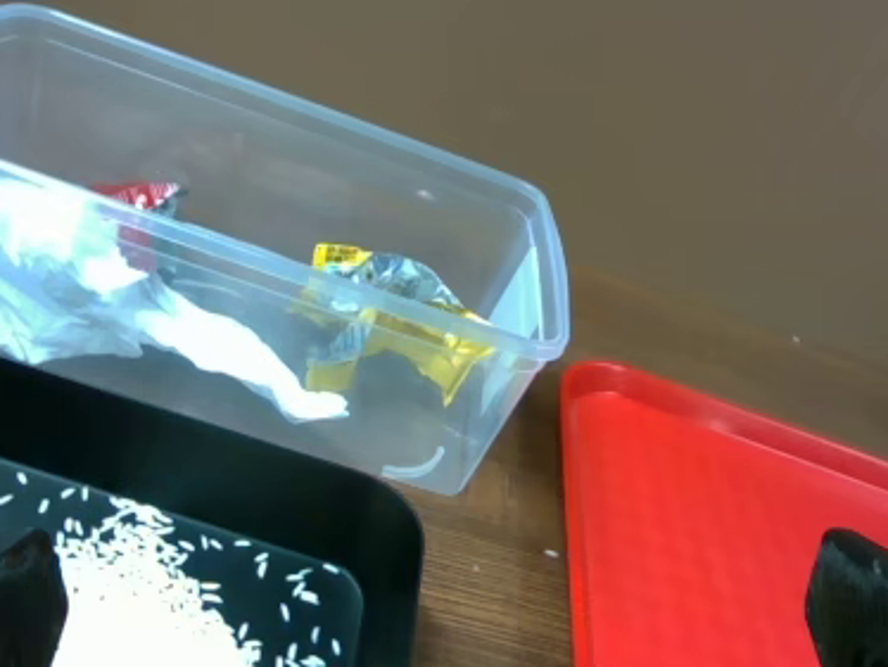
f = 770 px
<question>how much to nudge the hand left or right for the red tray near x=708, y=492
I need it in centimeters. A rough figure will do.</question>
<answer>15 right</answer>
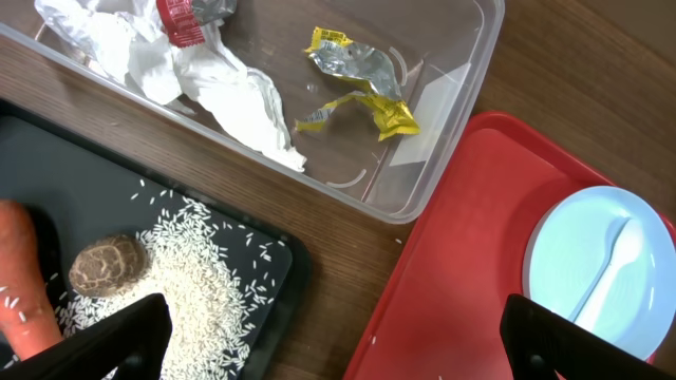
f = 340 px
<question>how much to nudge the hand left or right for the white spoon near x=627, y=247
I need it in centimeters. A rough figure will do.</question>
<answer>31 right</answer>
